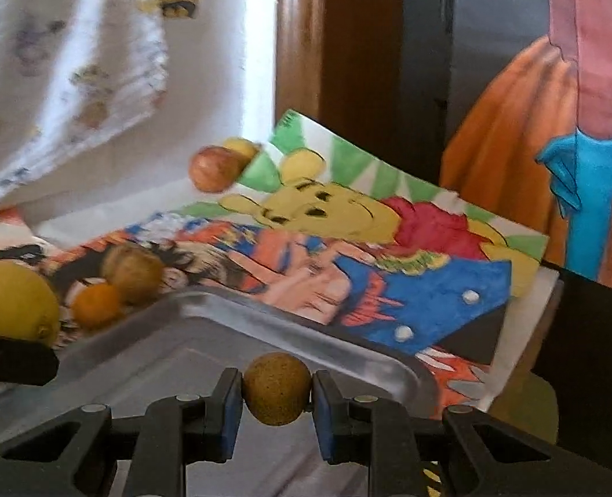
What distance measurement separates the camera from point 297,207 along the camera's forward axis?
0.510 metres

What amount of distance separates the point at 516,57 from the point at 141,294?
607 millimetres

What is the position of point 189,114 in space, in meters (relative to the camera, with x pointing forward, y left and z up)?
(0.572, 0.160, 0.190)

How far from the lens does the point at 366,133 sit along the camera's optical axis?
67.2 cm

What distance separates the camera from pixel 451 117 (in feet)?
2.178

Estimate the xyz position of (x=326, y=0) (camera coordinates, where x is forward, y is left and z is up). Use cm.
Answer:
(50.7, -3.2, 33.0)

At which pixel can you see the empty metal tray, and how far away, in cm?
(330, 342), 25.9 cm

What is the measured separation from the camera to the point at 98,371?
235 mm

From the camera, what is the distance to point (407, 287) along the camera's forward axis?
0.951 feet

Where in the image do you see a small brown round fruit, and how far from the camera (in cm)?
(276,389), 12.6 cm

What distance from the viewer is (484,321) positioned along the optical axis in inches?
9.91

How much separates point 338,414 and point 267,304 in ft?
0.650

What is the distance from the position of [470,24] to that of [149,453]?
711mm

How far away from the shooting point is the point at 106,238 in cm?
41.0

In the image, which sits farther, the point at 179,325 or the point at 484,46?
the point at 484,46

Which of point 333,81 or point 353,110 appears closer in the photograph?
point 333,81

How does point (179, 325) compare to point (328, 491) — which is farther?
point (179, 325)

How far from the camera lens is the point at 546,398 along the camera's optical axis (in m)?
0.575

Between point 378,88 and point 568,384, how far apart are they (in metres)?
0.611
